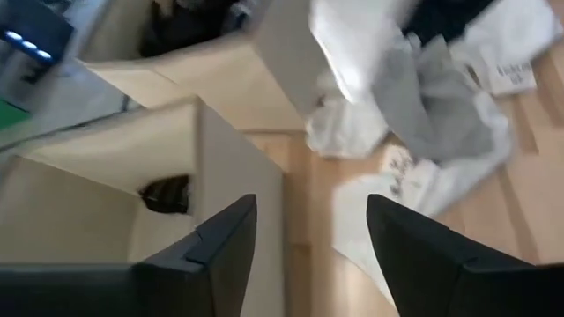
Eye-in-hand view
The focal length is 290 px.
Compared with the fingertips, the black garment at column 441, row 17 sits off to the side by 20.3 cm to the right.
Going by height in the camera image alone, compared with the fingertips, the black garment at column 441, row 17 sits higher.
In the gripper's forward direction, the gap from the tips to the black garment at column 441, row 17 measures 33.3 cm.
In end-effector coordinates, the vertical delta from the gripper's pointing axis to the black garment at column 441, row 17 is 10.9 cm up.
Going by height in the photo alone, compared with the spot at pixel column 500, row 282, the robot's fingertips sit higher.
